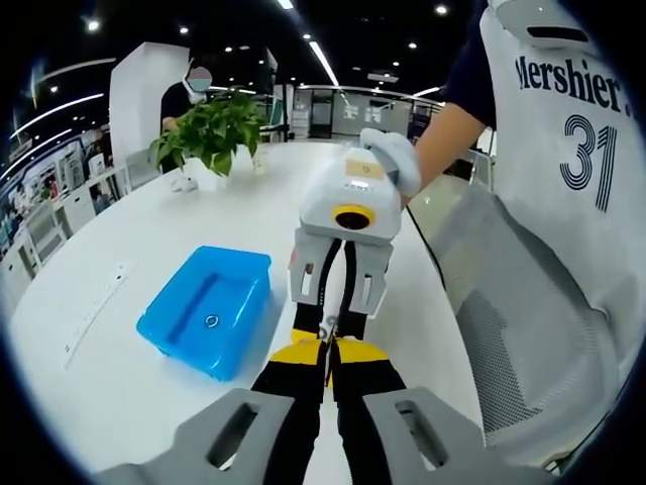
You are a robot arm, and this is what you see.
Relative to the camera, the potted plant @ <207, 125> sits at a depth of 17.9 inches.
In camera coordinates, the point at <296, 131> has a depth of 231.9 inches.
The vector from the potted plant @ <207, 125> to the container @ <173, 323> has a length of 20.1 inches.
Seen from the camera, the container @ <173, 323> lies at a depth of 8.4 inches.
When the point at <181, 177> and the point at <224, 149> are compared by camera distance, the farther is the point at <181, 177>.
